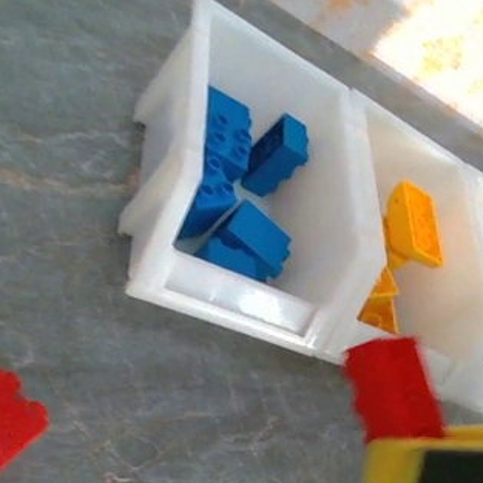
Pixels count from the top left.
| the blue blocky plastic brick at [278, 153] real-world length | 5.6 centimetres |
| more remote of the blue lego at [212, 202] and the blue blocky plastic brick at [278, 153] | The blue blocky plastic brick |
